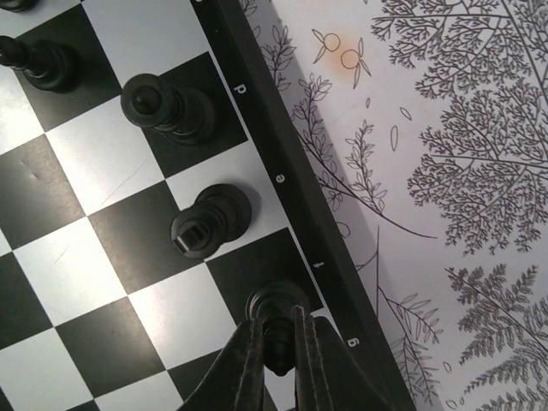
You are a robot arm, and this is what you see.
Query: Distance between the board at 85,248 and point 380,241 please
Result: 108 mm.
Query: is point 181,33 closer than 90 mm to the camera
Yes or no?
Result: No.
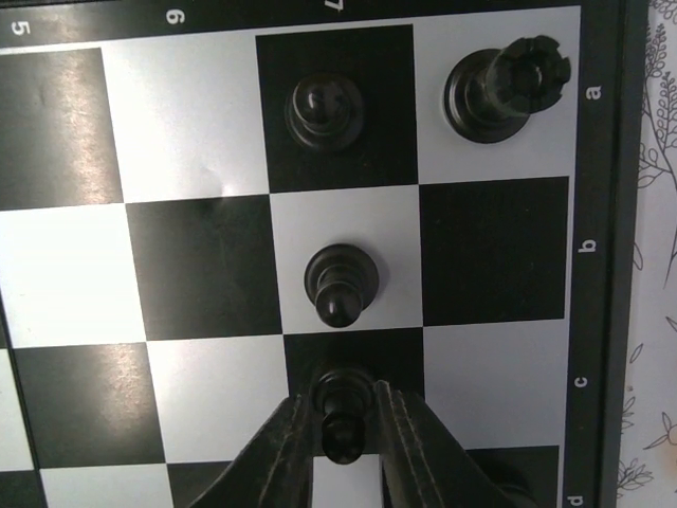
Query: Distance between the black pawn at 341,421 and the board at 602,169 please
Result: 74 mm.
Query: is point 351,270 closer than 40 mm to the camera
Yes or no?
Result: No.
